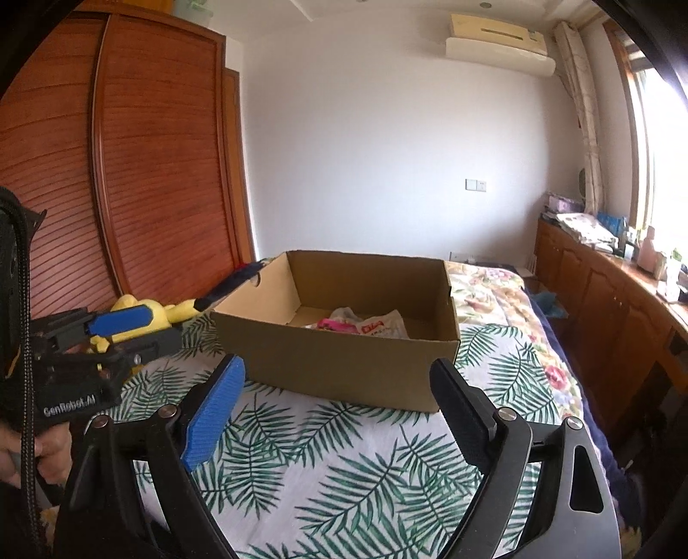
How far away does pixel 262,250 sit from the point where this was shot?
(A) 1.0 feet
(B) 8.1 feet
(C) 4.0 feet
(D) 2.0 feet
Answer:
(B) 8.1 feet
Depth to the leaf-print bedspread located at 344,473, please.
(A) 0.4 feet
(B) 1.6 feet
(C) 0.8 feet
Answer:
(C) 0.8 feet
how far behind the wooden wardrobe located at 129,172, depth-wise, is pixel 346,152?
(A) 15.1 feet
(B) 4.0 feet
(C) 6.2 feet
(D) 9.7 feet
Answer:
(B) 4.0 feet
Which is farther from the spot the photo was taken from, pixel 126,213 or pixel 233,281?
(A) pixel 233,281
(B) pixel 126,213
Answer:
(A) pixel 233,281
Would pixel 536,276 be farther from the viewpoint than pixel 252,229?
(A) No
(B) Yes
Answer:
(A) No
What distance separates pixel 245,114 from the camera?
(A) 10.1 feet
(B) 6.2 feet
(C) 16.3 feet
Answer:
(B) 6.2 feet
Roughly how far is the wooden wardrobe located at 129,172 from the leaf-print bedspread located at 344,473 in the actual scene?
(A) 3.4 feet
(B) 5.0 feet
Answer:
(A) 3.4 feet
